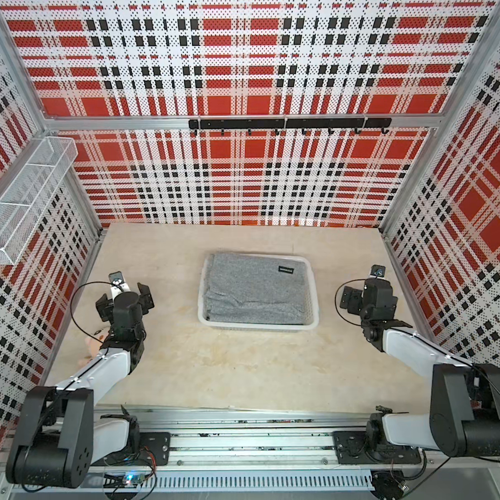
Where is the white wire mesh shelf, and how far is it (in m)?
(3, 237), 0.701 m
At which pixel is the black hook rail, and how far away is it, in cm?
(221, 125), 90.6 cm
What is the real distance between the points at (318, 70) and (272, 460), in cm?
101.0
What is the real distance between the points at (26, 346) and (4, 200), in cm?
40.9
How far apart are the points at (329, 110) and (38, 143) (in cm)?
85.1
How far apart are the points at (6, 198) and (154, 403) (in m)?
0.64
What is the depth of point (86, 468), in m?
0.44
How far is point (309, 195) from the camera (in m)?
1.18
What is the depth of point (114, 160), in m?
1.04
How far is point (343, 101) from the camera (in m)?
0.89
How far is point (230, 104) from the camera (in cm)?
89.3
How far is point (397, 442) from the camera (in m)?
0.61
